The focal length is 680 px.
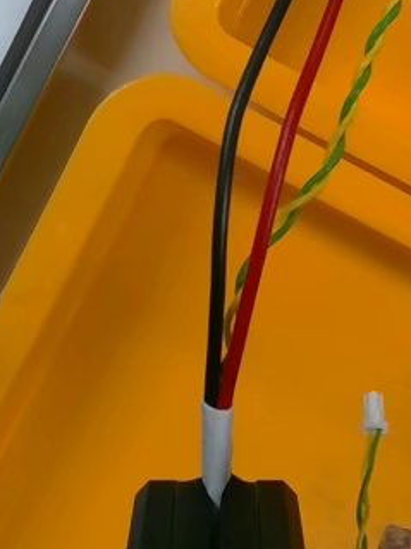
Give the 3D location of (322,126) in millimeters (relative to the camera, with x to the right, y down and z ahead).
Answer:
(37, -47, 212)

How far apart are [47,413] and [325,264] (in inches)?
5.32

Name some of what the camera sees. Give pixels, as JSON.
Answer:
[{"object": "cable", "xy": [276, 188]}]

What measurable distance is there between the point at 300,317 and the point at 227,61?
12.3cm

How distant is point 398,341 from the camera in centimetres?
29.3

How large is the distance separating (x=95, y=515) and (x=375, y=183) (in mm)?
193

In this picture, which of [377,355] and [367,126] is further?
[377,355]

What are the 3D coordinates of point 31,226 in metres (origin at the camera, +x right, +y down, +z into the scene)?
(-0.073, -0.021, 0.289)

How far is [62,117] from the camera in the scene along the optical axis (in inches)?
10.97

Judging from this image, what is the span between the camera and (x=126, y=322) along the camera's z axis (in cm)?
29.4

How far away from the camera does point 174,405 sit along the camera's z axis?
0.301 metres

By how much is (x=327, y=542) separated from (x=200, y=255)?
13.8 cm

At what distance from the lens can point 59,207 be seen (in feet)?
0.720

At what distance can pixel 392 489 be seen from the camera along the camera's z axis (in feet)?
1.008

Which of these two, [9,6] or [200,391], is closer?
[9,6]

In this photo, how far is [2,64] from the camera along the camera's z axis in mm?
272

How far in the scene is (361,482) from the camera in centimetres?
30.5

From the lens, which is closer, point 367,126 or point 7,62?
point 367,126
